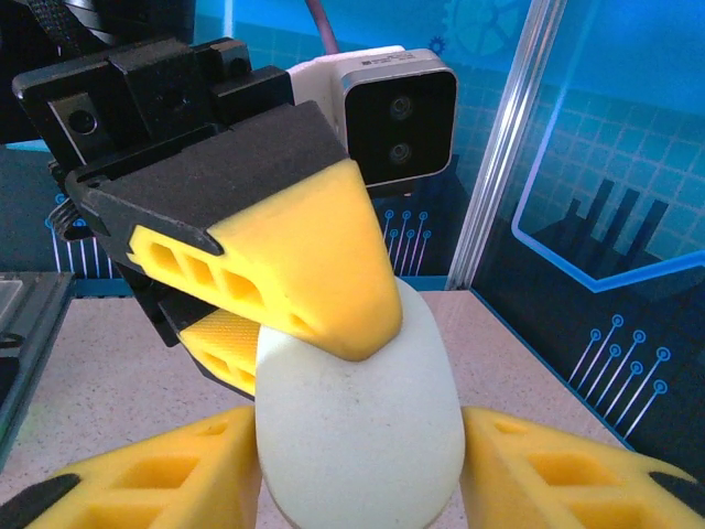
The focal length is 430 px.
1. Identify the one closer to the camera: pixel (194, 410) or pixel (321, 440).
Pixel (321, 440) is the nearer one.
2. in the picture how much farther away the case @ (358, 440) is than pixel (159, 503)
My estimate is 22 millimeters.
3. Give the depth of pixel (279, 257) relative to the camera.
I'd estimate 82 millimeters.
